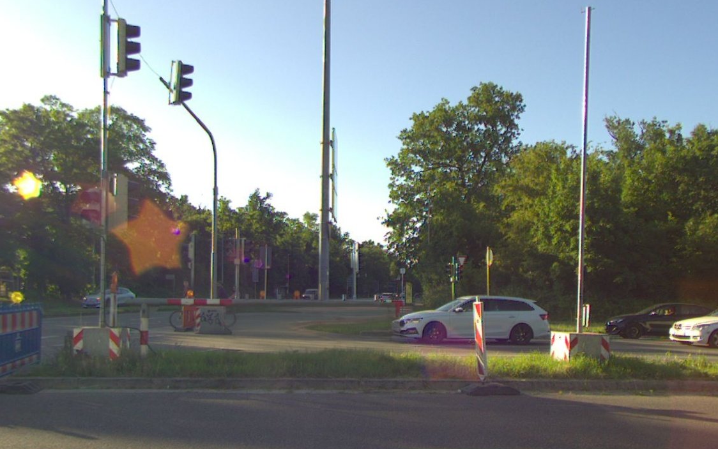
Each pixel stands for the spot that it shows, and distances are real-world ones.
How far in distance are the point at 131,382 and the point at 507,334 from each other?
13.1m

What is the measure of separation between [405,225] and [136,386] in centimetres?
5270

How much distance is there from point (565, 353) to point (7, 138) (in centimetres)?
5962

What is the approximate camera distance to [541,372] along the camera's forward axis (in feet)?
32.1

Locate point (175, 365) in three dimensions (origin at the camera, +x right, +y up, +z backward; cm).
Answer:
(-275, -203, -914)

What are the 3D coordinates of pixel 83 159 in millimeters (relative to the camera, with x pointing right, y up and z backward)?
(-31012, 6991, -69893)

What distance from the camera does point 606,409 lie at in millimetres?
7695

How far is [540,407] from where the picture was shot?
775 cm

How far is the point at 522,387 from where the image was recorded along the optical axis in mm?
9336

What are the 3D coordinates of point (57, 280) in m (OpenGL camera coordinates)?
(-29.21, -5.22, -59.12)

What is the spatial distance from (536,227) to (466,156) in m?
24.0

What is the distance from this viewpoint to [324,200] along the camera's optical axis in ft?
75.6

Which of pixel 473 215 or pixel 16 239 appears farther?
pixel 16 239

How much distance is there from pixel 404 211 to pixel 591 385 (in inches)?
1893

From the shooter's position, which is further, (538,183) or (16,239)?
(16,239)

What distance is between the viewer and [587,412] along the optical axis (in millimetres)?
7614

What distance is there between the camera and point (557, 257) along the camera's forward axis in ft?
124

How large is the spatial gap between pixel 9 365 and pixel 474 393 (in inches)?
271

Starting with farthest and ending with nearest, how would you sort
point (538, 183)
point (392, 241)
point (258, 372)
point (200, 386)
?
1. point (392, 241)
2. point (538, 183)
3. point (258, 372)
4. point (200, 386)

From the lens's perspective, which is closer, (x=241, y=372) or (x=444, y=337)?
(x=241, y=372)

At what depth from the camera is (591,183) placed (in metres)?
37.3

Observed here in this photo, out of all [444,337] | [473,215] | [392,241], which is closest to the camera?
[444,337]

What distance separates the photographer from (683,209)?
153ft
